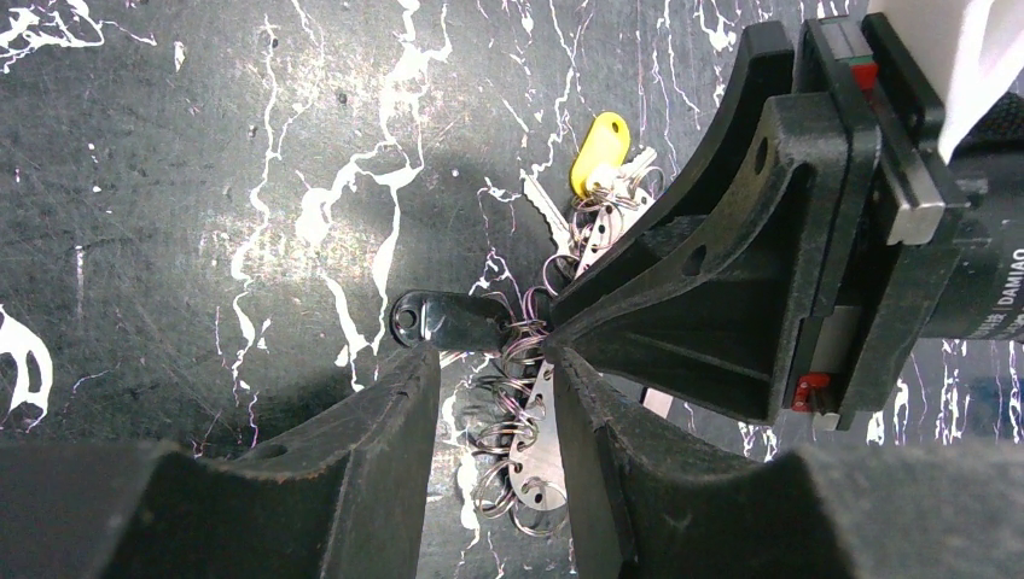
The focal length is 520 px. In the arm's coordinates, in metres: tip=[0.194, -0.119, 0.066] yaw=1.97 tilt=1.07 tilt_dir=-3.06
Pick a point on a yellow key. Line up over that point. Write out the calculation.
Yellow key: at (606, 144)
Spot straight below the gripper: (422, 355)
Gap right in the picture ~ 0.089 m
Gap up in the picture ~ 0.099 m
Picture right, in the arm's axes = (cos(yaw), sin(yaw)) = (cos(1.97), sin(1.97)) = (-0.389, 0.921)
Picture up, in the arm's axes = (-sin(yaw), cos(yaw)) = (-0.921, -0.389)
Move = gap right * picture right + gap up * picture up = 0.089 * (-0.389, 0.921) + 0.099 * (-0.921, -0.389) = (-0.126, 0.043) m
New position = tip + move = (0.194, -0.119) + (-0.126, 0.043) = (0.068, -0.076) m
Length of the move = sqrt((-0.126)**2 + 0.043**2) = 0.133 m
Lined up before the move (within 0.02 m)? 0.133 >= 0.02, so no
